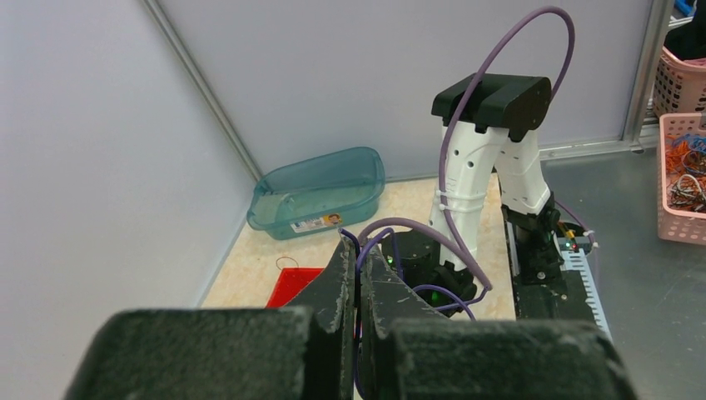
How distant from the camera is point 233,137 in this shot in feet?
3.475

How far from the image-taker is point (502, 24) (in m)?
0.744

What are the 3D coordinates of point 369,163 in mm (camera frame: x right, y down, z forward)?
(29, -101, 1007)

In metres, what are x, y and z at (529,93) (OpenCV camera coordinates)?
(0.192, -0.120, 0.402)

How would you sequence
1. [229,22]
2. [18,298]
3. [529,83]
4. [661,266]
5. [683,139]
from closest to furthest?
[529,83] < [18,298] < [661,266] < [683,139] < [229,22]

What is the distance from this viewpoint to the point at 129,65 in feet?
2.555

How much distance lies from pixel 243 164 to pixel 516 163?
2.787 ft

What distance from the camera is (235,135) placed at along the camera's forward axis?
41.86 inches

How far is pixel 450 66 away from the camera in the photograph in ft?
2.698

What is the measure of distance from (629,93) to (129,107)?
3.590ft

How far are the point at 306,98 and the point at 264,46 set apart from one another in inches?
6.35

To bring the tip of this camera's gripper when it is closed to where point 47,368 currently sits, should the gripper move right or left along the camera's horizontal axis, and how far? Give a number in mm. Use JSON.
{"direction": "left", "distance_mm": 27}

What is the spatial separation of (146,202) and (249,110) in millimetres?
374

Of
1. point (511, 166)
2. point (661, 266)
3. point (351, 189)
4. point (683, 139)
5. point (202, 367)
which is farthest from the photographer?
point (351, 189)

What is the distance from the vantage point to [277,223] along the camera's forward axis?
0.884m

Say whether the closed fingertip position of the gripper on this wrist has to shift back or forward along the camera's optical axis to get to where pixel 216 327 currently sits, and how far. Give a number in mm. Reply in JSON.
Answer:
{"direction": "back", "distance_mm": 111}

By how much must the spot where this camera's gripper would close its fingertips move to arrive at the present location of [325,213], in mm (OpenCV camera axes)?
(-79, 13, 717)

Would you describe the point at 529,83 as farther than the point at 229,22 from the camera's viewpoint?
No

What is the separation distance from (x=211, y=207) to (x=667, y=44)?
1212mm

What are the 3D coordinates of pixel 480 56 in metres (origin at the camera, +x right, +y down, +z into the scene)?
(0.271, -0.320, 0.795)

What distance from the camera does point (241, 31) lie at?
0.854 meters

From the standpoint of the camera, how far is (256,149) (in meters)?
1.101

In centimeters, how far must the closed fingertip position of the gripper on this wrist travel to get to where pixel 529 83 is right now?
35.9

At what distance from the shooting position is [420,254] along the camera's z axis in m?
0.419

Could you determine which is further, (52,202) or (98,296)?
(98,296)

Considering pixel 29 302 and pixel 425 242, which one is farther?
pixel 29 302

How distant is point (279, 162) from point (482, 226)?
641 millimetres
